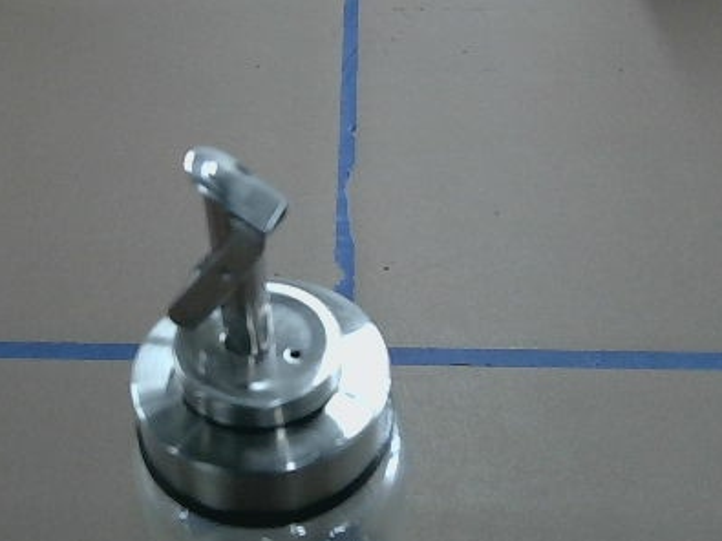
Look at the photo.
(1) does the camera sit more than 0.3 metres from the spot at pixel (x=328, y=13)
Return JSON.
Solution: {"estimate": true}
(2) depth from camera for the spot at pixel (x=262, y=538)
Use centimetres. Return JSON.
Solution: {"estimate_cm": 15.9}
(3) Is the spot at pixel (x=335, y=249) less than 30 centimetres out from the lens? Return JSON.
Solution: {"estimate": false}
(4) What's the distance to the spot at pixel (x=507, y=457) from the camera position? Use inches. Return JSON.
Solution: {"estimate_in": 13.6}
